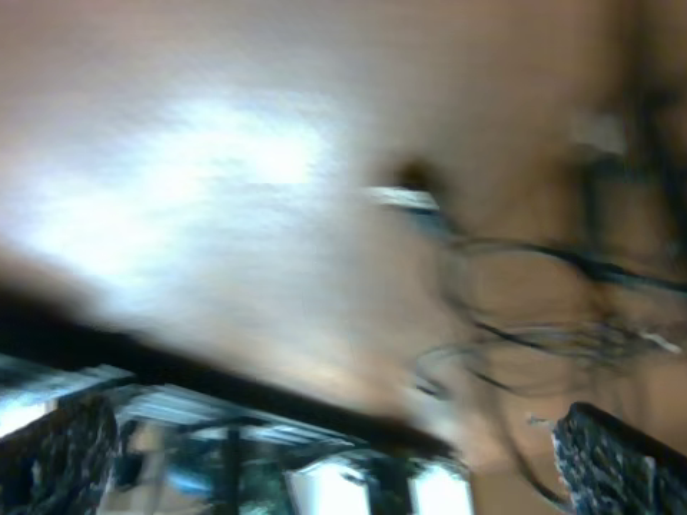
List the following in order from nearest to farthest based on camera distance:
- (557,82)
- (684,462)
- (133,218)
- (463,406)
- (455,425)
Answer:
1. (684,462)
2. (557,82)
3. (133,218)
4. (463,406)
5. (455,425)

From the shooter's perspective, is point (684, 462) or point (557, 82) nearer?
point (684, 462)

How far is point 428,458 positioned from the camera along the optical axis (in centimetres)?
61.9

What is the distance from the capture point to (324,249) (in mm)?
191

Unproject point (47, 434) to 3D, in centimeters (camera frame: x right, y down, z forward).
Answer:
(-4.7, 2.8, 7.4)

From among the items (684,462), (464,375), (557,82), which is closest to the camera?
(684,462)

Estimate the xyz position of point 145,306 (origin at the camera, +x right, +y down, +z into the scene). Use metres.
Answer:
(-0.096, 0.024, 0.225)

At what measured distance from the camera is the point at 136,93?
4.88 inches

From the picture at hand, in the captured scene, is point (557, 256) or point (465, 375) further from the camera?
point (465, 375)

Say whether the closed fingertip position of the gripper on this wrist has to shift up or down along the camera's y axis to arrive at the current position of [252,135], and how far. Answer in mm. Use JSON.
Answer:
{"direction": "up", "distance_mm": 70}

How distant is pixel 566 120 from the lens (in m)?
0.139

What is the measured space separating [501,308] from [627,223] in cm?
7.9

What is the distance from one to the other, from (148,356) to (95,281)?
0.273ft

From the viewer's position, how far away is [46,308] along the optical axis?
222 mm

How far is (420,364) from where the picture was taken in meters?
0.313

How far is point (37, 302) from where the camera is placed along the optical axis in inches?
8.50

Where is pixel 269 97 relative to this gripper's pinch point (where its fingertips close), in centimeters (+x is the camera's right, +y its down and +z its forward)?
(-2.0, -7.7, 3.2)

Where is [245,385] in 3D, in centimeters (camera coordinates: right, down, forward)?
(-6.9, 9.1, 33.0)

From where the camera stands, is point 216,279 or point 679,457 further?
point 216,279

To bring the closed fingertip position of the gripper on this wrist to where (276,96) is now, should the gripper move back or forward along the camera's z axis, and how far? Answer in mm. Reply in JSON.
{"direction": "forward", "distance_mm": 32}

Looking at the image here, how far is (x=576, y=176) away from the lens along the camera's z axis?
0.160m

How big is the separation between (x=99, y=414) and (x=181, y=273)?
0.119 m

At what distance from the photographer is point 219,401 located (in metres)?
0.310

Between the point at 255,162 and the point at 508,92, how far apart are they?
0.078 metres

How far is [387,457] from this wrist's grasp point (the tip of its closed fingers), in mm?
449

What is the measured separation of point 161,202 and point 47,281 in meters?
0.081

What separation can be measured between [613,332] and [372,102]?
236 millimetres
